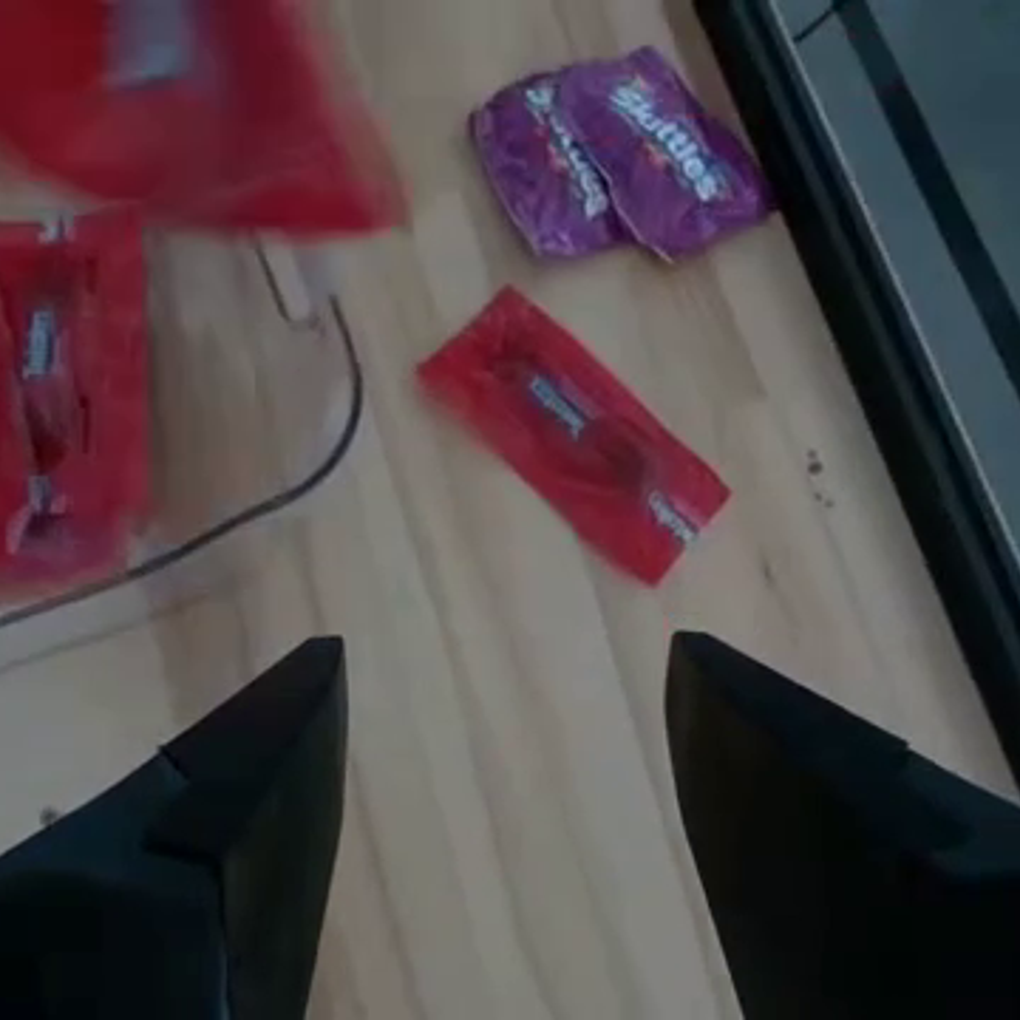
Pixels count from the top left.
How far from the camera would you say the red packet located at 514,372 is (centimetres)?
around 32.9 centimeters
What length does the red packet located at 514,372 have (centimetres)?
around 10.9 centimeters
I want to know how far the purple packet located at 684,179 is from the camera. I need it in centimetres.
around 35.9 centimeters
